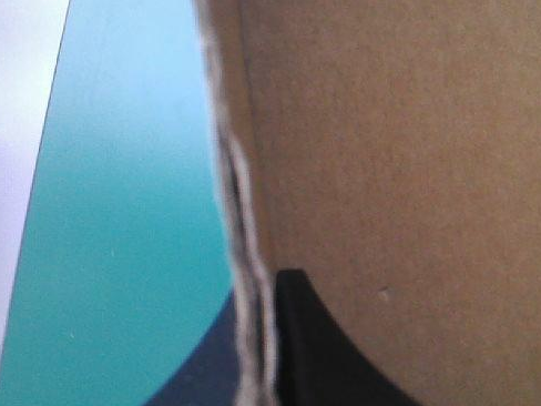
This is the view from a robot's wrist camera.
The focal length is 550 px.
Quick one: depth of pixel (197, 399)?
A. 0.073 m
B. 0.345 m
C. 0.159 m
A

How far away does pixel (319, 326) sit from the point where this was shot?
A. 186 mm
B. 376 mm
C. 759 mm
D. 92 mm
D

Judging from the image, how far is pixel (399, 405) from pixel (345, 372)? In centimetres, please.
1.0 cm.

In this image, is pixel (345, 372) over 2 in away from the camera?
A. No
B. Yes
B

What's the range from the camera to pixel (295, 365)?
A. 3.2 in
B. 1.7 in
A

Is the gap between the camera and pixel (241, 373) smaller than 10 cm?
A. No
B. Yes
B

